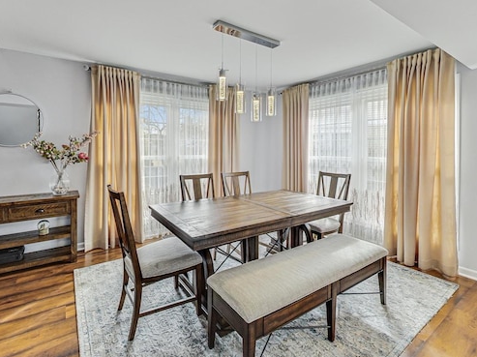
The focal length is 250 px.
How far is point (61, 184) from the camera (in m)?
2.986
